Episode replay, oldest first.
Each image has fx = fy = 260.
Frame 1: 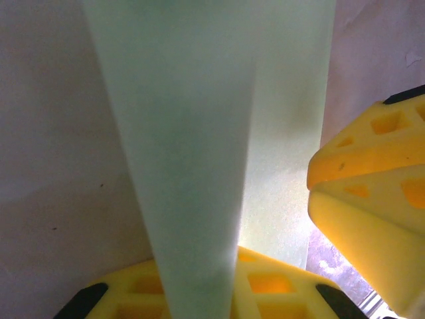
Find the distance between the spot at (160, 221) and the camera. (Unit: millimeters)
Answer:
About 70 millimetres.
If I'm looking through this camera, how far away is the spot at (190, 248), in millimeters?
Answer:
About 72 millimetres.
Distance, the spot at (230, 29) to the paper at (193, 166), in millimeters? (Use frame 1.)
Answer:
About 34 millimetres.
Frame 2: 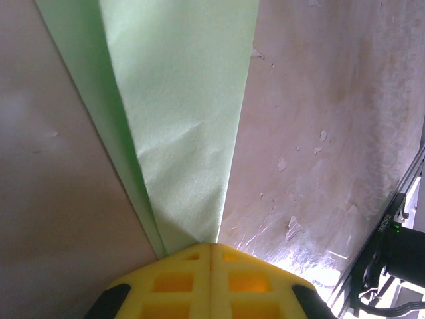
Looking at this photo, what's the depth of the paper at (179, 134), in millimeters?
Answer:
About 77 millimetres.
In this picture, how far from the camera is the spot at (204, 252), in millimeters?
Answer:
About 82 millimetres.
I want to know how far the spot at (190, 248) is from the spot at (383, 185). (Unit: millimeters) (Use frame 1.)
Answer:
About 53 millimetres.
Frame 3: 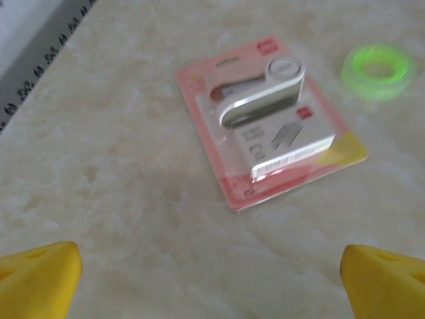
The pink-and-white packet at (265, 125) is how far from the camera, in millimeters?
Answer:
About 172 millimetres.
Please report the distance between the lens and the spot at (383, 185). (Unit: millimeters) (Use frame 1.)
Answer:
About 67 millimetres.
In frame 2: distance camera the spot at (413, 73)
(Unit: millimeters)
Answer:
About 315 millimetres.
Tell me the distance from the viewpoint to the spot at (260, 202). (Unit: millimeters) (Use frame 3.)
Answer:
About 165 millimetres.
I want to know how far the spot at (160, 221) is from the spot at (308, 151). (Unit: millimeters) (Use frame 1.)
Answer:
About 64 millimetres.
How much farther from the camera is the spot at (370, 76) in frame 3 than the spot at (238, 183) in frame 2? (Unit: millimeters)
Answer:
90 millimetres.
